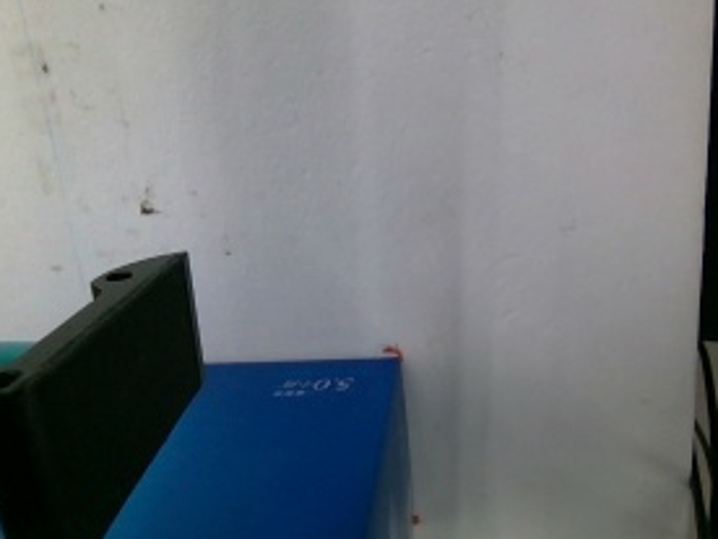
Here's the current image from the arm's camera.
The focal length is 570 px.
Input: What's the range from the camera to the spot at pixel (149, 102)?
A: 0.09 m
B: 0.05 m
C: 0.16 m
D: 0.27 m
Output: D
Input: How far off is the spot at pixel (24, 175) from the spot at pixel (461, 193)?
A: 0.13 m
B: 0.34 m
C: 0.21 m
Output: C
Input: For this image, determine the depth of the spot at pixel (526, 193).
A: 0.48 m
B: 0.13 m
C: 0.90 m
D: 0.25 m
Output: D
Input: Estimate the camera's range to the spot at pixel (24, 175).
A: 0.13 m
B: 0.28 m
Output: B
